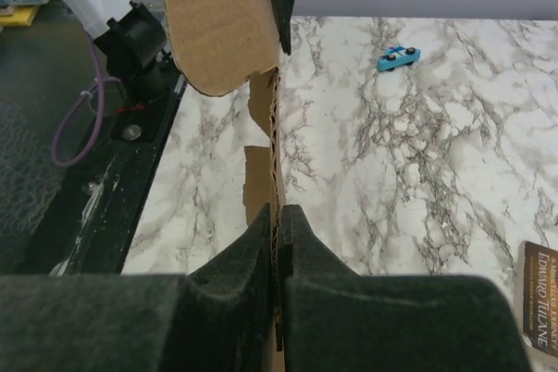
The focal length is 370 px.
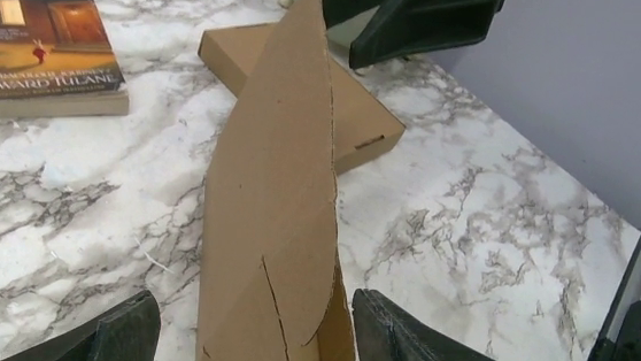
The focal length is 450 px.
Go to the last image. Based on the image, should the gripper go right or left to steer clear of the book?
right
